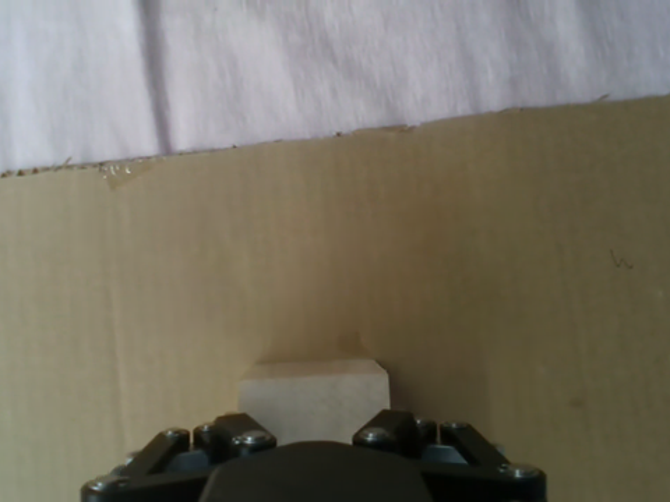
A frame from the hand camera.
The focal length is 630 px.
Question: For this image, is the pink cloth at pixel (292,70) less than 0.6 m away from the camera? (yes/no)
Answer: Yes

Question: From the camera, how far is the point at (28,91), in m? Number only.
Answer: 0.318

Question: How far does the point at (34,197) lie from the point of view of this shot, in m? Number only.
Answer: 0.309

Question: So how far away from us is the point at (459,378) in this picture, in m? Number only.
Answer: 0.306

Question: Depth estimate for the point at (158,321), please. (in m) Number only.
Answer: 0.304

